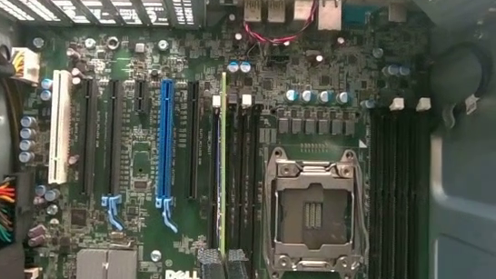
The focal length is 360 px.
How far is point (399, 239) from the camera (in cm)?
27.2
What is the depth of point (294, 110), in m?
0.280
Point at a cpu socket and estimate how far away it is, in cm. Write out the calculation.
Location: (311, 231)
Edge pixels: (311, 270), (315, 160)
Span in the image = sqrt((315 - 311)^2 + (270 - 160)^2) = 110 px
True span: about 8.4 cm
Depth = focal length * true span / span in the image = 360 * 8.4 / 110 = 27.5 cm
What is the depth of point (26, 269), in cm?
27.3
